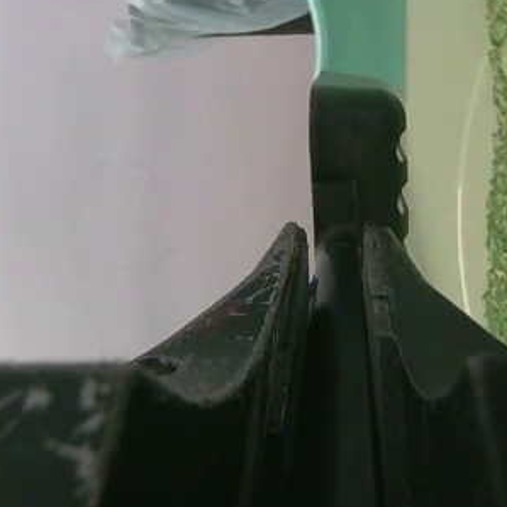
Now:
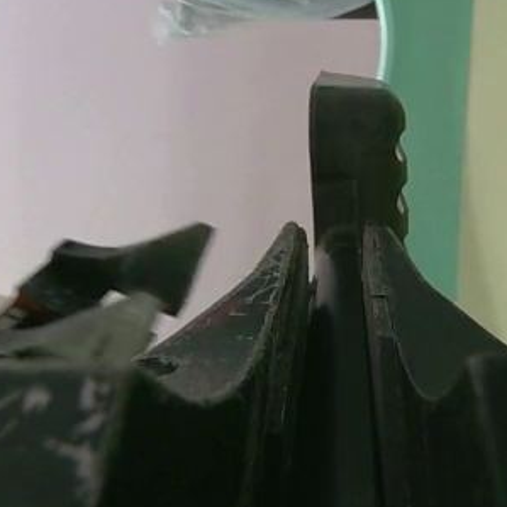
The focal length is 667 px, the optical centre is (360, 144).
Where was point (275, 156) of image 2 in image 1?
[244, 181]
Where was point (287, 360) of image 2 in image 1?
on the gripper
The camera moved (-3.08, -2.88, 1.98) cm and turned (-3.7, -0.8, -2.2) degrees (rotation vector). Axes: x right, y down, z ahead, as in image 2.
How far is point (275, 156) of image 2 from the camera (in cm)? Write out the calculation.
Match in image 1: (244, 181)
Lens distortion: small
Without the rotation = (244, 181) rotated by (3.7, 0.8, 2.2) degrees = (253, 134)
Disparity in x = 253 - 275 = -22 px
Pixels from centre = 253 - 360 = -107 px
Depth = (focal length * move right - pixels from centre * move ahead) / disparity = (667 * (-3.08) - (-107) * 1.98) / (-22) = (-2054.36 - (-211.86)) / (-22) = -1842.5 / (-22) = 83.8 cm
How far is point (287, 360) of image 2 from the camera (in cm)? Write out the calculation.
Match in image 1: it moves with the camera, so can't triangulate
Depth: about 8.4 cm
